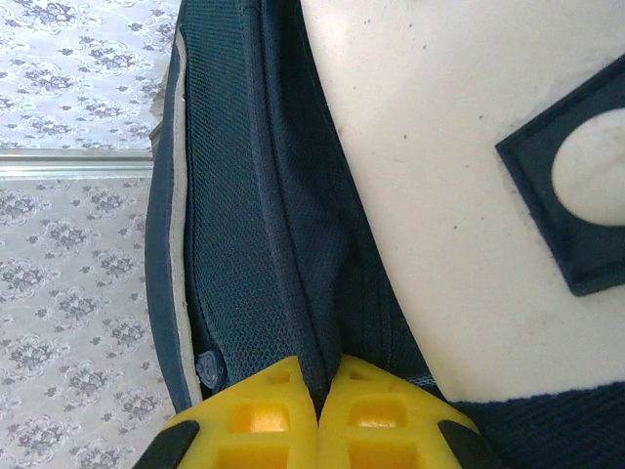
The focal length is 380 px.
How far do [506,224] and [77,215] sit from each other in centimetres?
70.8

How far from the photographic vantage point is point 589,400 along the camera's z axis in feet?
0.20

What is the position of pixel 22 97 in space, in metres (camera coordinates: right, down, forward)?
(-0.371, -0.176, 0.482)

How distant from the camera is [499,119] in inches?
2.55

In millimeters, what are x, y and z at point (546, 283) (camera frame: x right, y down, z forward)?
(39, 8, 63)

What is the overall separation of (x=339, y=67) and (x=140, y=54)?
46.8 cm

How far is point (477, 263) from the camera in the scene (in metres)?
0.07

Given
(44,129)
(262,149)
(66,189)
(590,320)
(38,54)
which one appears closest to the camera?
(590,320)

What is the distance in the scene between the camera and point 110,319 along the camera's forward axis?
2.015ft

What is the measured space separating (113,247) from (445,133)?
0.68m

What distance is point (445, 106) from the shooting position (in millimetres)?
72

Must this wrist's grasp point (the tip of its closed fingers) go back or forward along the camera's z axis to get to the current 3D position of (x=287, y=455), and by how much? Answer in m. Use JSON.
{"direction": "back", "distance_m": 0.037}

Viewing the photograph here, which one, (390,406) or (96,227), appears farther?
(96,227)

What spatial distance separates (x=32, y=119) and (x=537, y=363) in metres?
0.66

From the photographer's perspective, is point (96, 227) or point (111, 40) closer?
point (111, 40)

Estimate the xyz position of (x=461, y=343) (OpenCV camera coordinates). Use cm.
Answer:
(2.9, 2.1, 7.4)

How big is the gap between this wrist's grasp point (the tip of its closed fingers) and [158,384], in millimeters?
625

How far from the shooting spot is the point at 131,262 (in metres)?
0.65

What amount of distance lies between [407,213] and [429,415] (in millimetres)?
39

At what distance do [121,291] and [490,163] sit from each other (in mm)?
677

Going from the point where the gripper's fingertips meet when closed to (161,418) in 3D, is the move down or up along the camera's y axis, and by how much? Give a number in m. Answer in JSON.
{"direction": "down", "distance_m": 0.262}

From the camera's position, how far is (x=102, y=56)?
450 millimetres

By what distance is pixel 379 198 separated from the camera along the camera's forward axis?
85 millimetres

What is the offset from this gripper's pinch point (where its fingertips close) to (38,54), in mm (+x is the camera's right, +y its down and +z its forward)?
(-311, -239, 332)

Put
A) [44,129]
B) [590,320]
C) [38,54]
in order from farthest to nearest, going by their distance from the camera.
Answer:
[44,129]
[38,54]
[590,320]

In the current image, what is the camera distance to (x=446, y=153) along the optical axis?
2.87 inches

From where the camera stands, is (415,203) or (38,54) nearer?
(415,203)
